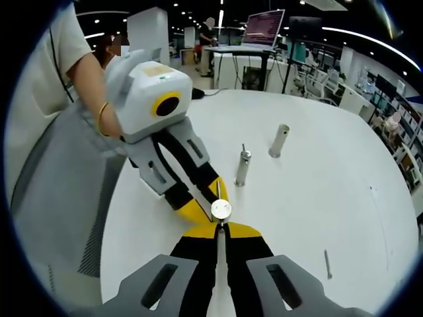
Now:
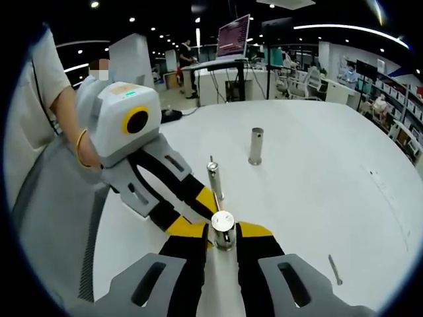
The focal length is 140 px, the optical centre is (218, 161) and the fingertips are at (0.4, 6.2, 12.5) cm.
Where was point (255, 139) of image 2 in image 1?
[280, 135]
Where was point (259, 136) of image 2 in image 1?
[285, 133]
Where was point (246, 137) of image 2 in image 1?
[270, 130]
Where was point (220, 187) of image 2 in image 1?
[245, 174]
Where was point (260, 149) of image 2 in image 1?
[282, 144]
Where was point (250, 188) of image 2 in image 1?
[269, 178]
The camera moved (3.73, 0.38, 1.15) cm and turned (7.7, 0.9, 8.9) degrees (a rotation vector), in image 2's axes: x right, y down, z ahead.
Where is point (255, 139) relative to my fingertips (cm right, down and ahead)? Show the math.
Same point in image 1: (280, 135)
Lens distortion: too large to triangulate
Depth ≈ 21.4 cm
Right of the camera ≈ 5.9 cm
Down from the camera ≈ -3.4 cm
Offset = (right, down, depth) - fingertips = (5.9, -3.4, 21.4) - (0.4, 6.2, 12.5) = (5.5, -9.6, 8.9) cm
Would the fingertips close on that exact spot? no
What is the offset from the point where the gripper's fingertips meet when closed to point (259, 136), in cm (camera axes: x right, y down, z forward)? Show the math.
Same point in image 1: (285, 133)
Lens distortion: too large to triangulate
Depth ≈ 21.0 cm
Right of the camera ≈ 6.4 cm
Down from the camera ≈ -3.9 cm
Offset = (right, down, depth) - fingertips = (6.4, -3.9, 21.0) - (0.4, 6.2, 12.5) = (6.0, -10.1, 8.5) cm
Would the fingertips close on that exact spot? no
